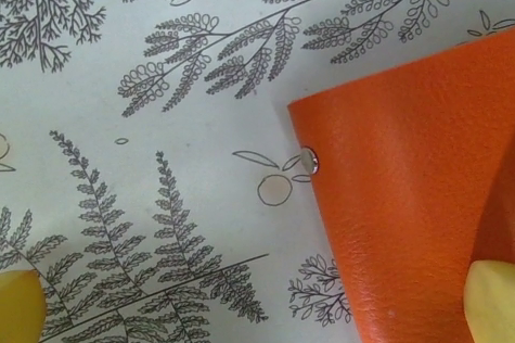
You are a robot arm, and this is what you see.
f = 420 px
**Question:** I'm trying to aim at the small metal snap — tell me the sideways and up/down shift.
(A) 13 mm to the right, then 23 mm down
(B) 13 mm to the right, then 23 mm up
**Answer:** (B)

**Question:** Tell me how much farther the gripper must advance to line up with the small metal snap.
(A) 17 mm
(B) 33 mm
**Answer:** (A)

